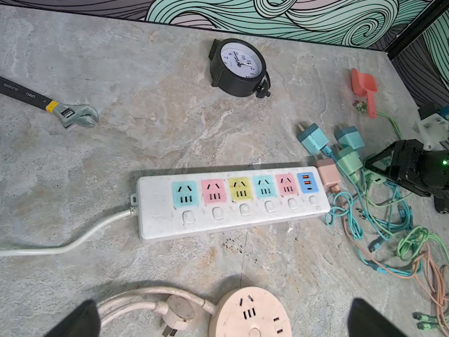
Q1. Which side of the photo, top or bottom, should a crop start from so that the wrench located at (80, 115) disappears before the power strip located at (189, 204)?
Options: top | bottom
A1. top

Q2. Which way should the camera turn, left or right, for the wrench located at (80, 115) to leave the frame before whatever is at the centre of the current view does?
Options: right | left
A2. right

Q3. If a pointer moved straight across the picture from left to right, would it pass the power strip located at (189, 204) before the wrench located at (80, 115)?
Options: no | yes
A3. no

